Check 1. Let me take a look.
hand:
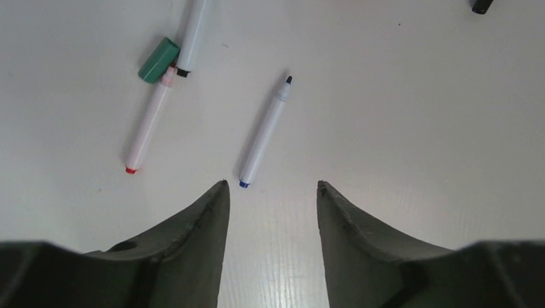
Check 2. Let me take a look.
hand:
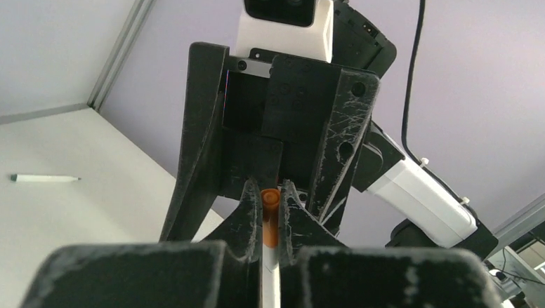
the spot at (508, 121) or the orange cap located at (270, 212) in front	the orange cap located at (270, 212)
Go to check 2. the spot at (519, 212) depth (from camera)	692 mm
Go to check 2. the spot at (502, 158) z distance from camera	666 mm
